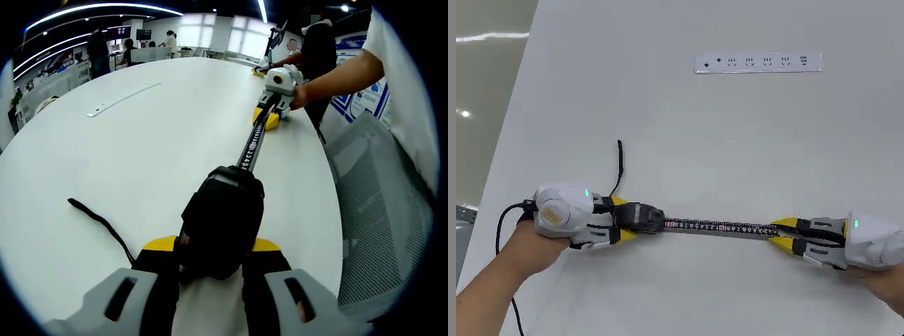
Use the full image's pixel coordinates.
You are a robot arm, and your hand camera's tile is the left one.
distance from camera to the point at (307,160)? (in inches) About 10.8 in
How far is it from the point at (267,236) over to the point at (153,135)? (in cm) About 23.1 cm
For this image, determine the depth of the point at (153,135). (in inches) About 9.1 in
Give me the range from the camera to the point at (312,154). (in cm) About 29.2 cm
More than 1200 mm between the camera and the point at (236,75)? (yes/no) No
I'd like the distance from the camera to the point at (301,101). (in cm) About 33.5 cm
